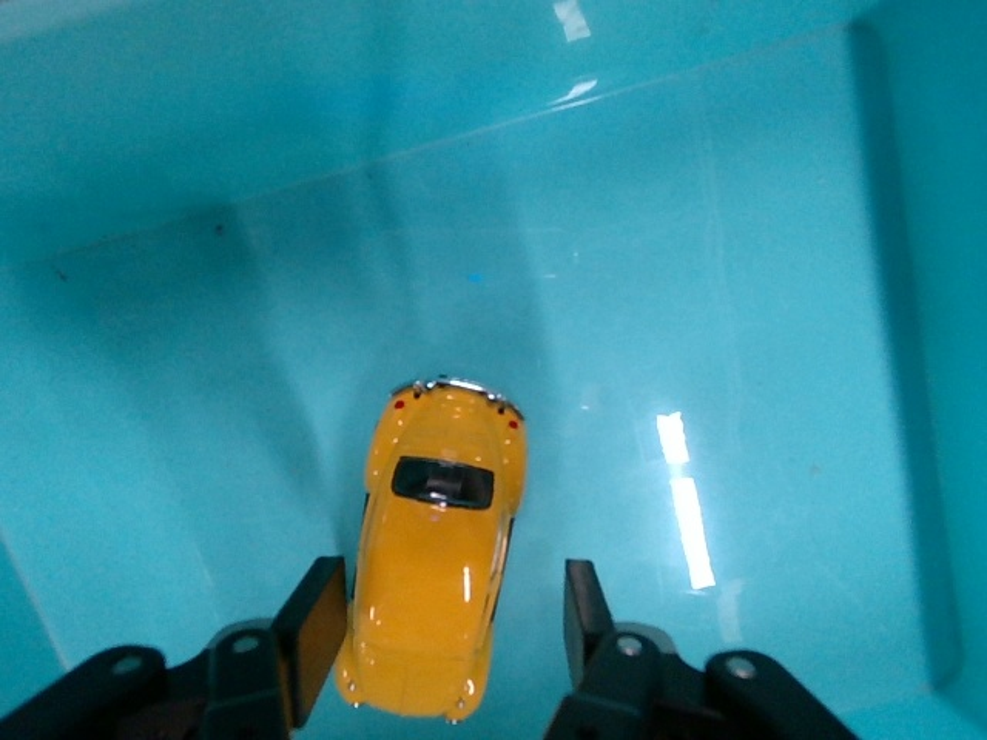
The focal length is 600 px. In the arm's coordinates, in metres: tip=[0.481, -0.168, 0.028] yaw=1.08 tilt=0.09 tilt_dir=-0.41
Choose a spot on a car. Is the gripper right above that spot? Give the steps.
Car: pixel (431, 548)
Where the gripper would land: (458, 589)
Error right in the picture ≈ -0.005 m
Error up in the picture ≈ 0.019 m
Picture right, in the arm's axes = (cos(yaw), sin(yaw)) = (cos(1.08), sin(1.08)) = (0.471, 0.882)
Picture up, in the arm's axes = (-sin(yaw), cos(yaw)) = (-0.882, 0.471)
Move = error right × picture right + error up × picture up = -0.005 × (0.471, 0.882) + 0.019 × (-0.882, 0.471) = (-0.019, 0.005) m
New position = tip + move = (0.481, -0.168) + (-0.019, 0.005) = (0.462, -0.163) m
Distance to move = √((-0.019)² + 0.005²) = 0.01965 m
Lined up (within 0.02 m)? 0.01965 < 0.02, so yes
